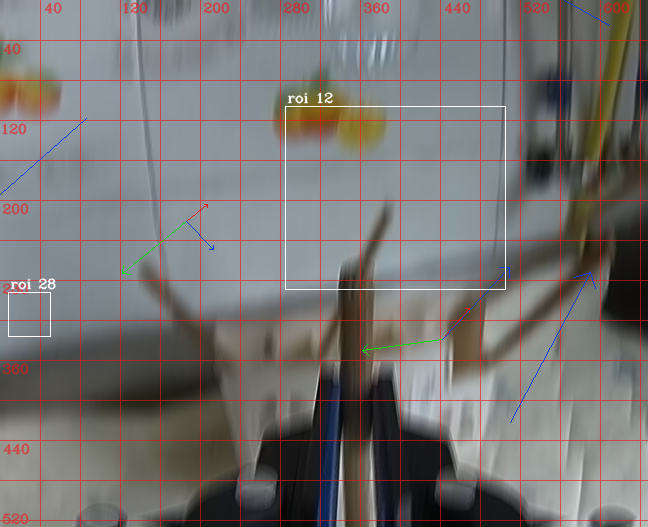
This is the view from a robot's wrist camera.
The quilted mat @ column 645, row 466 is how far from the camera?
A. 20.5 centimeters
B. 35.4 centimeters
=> B
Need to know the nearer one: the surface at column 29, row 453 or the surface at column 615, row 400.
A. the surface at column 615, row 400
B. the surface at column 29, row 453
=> B
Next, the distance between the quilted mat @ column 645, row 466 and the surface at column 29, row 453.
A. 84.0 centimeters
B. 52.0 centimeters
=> B
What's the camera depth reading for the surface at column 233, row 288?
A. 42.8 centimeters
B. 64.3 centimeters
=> A
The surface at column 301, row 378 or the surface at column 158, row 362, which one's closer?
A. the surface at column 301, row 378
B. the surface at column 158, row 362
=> A
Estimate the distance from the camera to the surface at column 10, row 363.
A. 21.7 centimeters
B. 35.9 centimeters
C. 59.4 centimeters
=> B
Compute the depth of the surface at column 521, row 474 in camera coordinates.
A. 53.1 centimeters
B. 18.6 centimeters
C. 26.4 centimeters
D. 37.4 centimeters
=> D
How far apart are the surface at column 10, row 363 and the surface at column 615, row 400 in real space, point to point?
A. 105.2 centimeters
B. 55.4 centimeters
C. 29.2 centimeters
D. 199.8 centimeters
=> B
